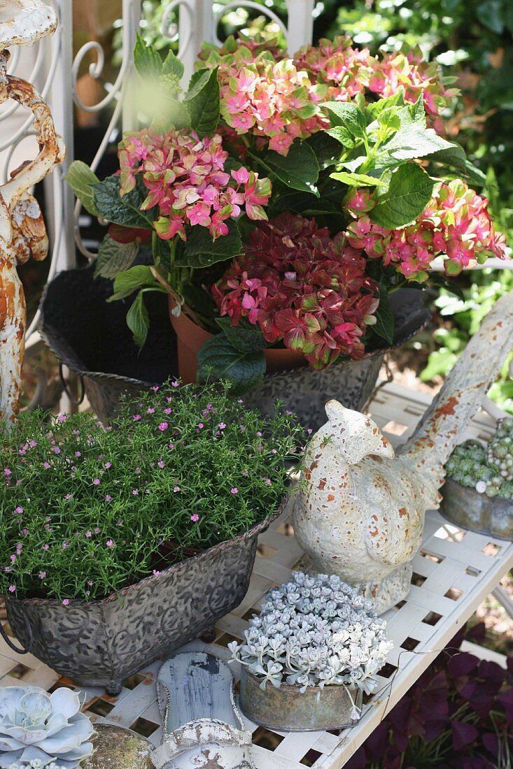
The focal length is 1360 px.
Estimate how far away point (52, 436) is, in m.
1.405
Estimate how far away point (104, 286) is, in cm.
174.7
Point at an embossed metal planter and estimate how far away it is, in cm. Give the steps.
Location: (137, 615)
Edge pixels: (36, 654), (285, 502)
Span in the image = sqrt((285 - 36)^2 + (654 - 502)^2) = 292 px
Actual span: about 28.9 cm
Distance from the camera = focal length * actual span / span in the image = 1360 * 28.9 / 292 = 134.6 cm
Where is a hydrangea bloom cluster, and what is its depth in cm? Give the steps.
Location: (301, 289)
Edge pixels: (243, 255), (364, 328)
Span in the image = sqrt((364 - 243)^2 + (328 - 255)^2) = 141 px
Actual span: about 15.2 cm
Distance from the camera = focal length * actual span / span in the image = 1360 * 15.2 / 141 = 146.6 cm
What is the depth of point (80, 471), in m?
1.346
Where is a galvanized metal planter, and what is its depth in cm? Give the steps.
Location: (133, 371)
Edge pixels: (40, 331), (376, 375)
Span in the image = sqrt((376 - 40)^2 + (375 - 331)^2) = 339 px
Actual span: about 41.9 cm
Distance from the camera = focal length * actual span / span in the image = 1360 * 41.9 / 339 = 168.1 cm
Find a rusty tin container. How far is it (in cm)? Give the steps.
Location: (297, 705)
Edge pixels: (240, 700), (359, 709)
Span in the image = sqrt((359 - 240)^2 + (709 - 700)^2) = 119 px
Actual span: about 11.9 cm
Distance from the camera = focal length * actual span / span in the image = 1360 * 11.9 / 119 = 136.0 cm
